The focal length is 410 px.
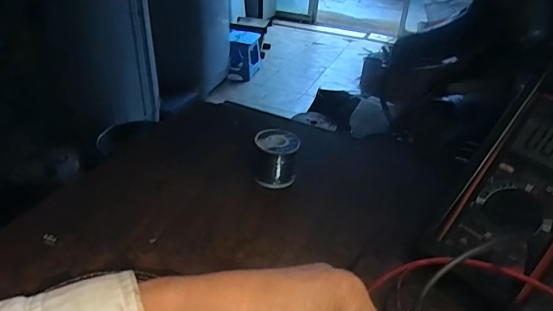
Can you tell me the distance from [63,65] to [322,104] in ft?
4.22

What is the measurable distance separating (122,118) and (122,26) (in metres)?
0.42

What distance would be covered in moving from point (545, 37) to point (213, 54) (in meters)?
2.31

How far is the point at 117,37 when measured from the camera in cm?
182.8

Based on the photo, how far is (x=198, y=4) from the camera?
2.42 metres

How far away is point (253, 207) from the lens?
1.478 feet

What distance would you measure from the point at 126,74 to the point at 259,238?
1705mm

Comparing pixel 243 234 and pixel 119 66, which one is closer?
pixel 243 234

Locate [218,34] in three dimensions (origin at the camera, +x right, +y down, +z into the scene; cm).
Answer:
(-36.7, -76.4, 262.4)

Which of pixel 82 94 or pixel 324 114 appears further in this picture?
pixel 324 114

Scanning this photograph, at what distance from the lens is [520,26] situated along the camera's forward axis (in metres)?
0.41

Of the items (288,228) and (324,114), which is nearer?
(288,228)

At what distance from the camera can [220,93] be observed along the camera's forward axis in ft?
8.91

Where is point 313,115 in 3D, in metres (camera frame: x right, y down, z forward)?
(0.195, -0.215, 2.205)

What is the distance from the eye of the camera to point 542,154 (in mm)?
367

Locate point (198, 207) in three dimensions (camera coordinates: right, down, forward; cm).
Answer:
(-8.2, 5.5, 43.2)

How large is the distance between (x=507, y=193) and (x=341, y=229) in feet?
0.52

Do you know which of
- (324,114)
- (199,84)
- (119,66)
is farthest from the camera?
(199,84)

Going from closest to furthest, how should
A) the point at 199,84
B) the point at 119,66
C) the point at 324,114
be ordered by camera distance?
the point at 119,66
the point at 324,114
the point at 199,84

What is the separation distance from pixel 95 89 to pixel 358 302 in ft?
6.19

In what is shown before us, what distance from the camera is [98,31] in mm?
1764

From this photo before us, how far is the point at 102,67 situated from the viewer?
1.83 metres

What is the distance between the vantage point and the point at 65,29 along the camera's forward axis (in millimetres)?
1657
